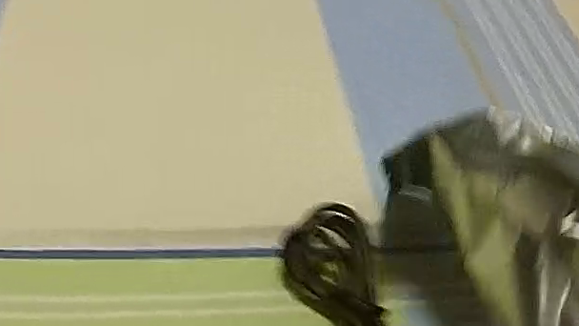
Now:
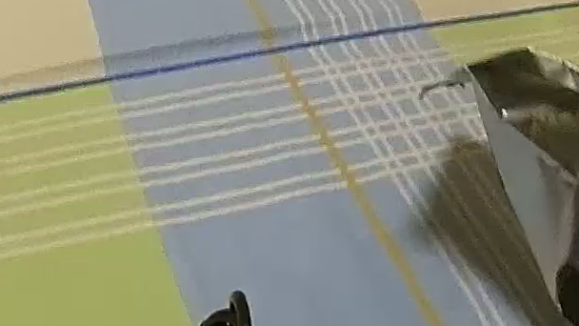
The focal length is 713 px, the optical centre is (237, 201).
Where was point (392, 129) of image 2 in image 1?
out of view
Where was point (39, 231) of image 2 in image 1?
out of view
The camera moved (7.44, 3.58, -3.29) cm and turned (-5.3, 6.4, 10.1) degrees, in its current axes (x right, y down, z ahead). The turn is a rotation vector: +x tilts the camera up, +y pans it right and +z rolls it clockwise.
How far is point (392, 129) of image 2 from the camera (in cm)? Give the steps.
Match in image 1: out of view, so can't triangulate
Estimated depth ≈ 26.7 cm
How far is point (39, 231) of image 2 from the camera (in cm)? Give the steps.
Match in image 1: out of view, so can't triangulate
Estimated depth ≈ 22.5 cm
